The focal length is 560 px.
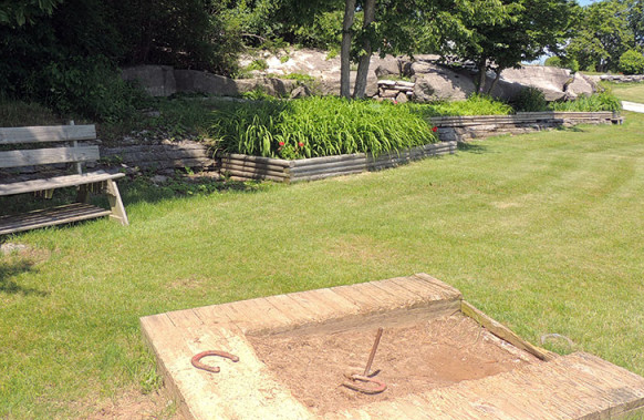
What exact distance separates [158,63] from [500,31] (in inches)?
382

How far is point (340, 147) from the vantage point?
9071 millimetres

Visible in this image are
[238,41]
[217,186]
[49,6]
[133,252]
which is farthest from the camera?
[238,41]

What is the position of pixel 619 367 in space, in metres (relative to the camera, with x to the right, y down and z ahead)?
(1.59, 0.84, 3.04)

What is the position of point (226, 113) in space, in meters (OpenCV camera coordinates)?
(-1.63, -1.65, 9.41)

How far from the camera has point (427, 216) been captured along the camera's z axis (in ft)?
21.8

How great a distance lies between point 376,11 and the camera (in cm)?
1286

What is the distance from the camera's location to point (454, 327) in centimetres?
373

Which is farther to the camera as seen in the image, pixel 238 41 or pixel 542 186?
pixel 238 41

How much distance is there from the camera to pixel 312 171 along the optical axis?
8394 mm

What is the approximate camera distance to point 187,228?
5.80 m

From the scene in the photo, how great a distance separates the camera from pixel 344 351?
3312mm

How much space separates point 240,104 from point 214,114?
85cm

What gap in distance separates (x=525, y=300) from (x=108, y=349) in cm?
292

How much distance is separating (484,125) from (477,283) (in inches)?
446

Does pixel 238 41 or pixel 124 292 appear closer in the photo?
pixel 124 292

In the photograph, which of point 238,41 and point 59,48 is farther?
point 238,41

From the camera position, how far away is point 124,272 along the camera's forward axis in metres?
4.55

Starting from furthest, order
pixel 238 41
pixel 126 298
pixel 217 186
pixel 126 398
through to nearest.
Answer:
pixel 238 41 > pixel 217 186 > pixel 126 298 > pixel 126 398

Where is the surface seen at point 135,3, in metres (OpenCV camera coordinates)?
(-3.82, -4.22, 11.18)

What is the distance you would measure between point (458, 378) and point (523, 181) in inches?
252

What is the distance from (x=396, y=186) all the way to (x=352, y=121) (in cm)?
187

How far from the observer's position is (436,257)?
517cm
